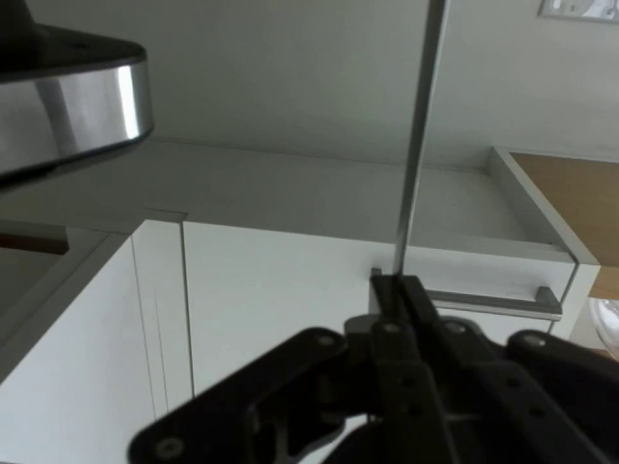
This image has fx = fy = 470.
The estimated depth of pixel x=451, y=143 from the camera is 70.3 cm.
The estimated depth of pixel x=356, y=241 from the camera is 44.2 cm.
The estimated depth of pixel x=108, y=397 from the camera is 41.2 cm.
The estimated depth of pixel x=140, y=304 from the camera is 46.4 cm.
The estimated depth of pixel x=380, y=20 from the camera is 62.6 cm.
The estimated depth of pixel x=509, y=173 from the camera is 62.5 cm.
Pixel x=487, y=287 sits 45.2 cm from the camera.
